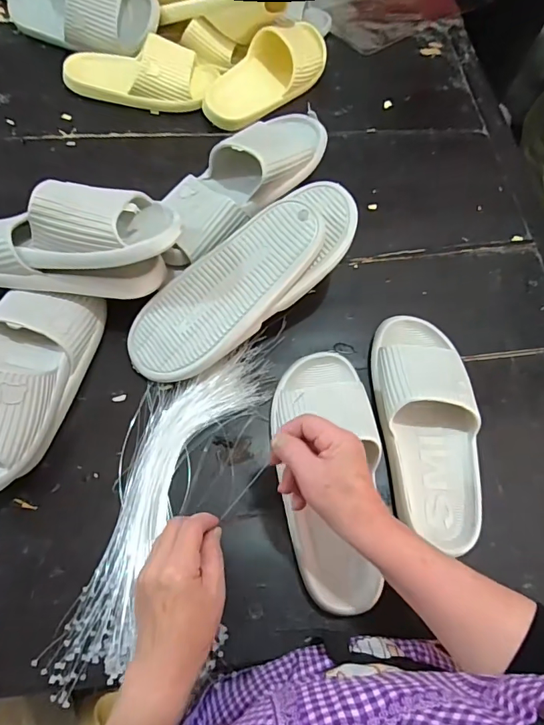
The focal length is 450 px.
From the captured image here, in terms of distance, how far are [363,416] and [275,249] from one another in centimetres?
20.3

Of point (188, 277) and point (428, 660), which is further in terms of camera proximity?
point (188, 277)

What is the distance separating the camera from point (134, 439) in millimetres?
493

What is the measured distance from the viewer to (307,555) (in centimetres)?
43.4

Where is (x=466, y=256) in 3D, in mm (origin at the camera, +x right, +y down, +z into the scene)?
(270, -147, 623)

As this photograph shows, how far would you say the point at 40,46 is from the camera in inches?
30.69

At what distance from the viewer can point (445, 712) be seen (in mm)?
207

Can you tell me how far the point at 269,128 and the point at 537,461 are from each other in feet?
1.740

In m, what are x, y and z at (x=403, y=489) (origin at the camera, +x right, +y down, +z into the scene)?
(0.138, 0.133, 0.470)

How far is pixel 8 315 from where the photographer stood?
1.590ft

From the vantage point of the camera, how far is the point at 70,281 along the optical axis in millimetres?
505

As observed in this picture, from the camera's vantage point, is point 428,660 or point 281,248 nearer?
point 428,660

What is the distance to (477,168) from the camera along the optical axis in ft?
2.293

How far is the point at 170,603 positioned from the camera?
344 mm

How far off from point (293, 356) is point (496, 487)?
271mm

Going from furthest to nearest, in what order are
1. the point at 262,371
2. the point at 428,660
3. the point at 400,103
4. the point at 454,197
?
the point at 400,103 → the point at 454,197 → the point at 262,371 → the point at 428,660

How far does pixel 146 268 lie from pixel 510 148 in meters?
0.624

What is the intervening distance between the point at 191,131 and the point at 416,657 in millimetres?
753

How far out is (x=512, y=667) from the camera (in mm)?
300

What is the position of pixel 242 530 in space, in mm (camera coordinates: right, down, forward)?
(-30, 171, 457)

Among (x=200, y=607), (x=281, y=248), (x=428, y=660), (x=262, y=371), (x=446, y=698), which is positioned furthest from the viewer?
(x=262, y=371)

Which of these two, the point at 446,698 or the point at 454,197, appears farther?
the point at 454,197

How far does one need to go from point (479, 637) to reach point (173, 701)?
0.734ft
